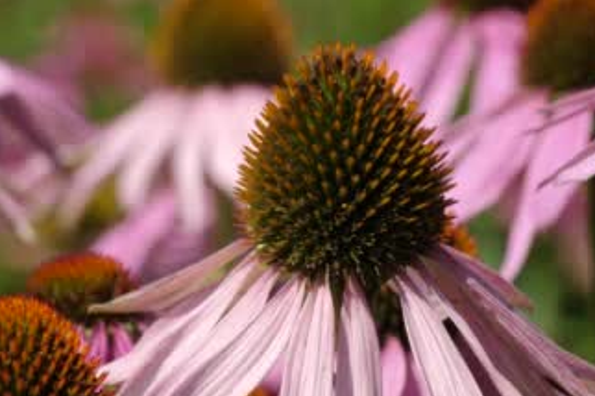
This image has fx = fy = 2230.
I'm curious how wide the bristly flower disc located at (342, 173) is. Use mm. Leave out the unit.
32

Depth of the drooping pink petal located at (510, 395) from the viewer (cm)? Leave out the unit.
32.5

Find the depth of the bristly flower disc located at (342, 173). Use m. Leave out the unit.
0.344

